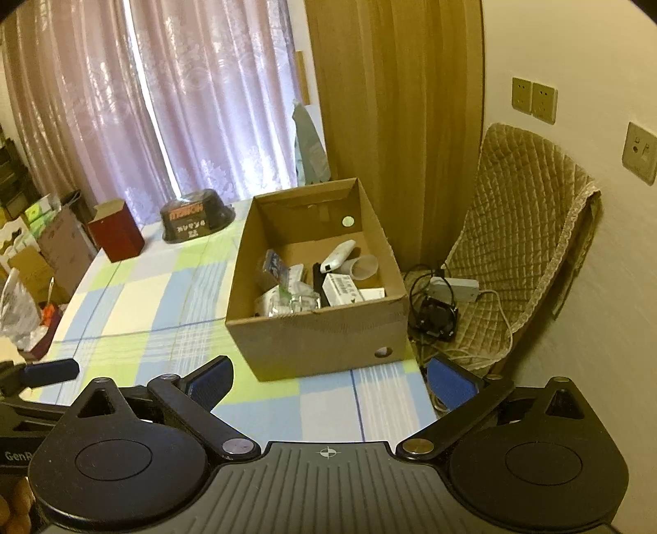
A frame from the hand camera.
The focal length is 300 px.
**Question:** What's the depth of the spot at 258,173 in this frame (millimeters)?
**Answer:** approximately 1624mm

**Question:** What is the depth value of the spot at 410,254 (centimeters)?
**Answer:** approximately 109.5cm

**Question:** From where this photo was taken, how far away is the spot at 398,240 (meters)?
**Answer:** approximately 1.045m

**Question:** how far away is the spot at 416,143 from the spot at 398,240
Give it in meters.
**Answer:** approximately 0.352m

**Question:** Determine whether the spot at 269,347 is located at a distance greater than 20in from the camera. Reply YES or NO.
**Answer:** NO

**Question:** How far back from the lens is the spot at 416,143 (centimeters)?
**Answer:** approximately 81.0cm

